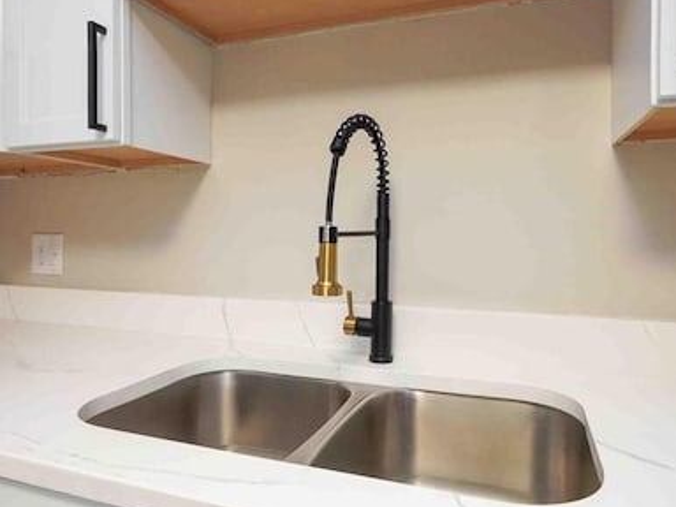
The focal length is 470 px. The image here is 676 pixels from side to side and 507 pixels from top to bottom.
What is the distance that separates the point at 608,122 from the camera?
0.90 m

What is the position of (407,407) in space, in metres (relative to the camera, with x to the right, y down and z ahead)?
(0.14, 0.30, 0.91)

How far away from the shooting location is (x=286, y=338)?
113 cm

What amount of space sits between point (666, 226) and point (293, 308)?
0.80 meters

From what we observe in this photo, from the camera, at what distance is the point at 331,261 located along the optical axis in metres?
0.90

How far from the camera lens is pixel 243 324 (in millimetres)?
1172

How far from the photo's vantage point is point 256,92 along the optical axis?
119 centimetres

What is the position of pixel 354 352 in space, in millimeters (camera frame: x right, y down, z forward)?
(41, 220, 1051)

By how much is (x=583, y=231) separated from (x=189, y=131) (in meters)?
0.93

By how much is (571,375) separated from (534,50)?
0.66 m

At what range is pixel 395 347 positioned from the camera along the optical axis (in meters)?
1.03

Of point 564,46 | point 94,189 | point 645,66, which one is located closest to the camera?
point 645,66

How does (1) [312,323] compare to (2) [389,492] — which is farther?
(1) [312,323]

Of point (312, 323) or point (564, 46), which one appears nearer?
point (564, 46)

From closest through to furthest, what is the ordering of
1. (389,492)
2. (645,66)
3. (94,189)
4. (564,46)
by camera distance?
(389,492), (645,66), (564,46), (94,189)

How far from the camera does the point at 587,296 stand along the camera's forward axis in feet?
3.01

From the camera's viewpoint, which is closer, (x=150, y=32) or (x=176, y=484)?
(x=176, y=484)

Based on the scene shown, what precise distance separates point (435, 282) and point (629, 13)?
61cm

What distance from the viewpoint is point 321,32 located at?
1121 millimetres

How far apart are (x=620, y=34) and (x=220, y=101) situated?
0.91 metres

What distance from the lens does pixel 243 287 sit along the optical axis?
1.20 metres

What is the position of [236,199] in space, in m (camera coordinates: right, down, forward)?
(-0.25, -0.14, 1.21)

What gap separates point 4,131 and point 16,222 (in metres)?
0.51
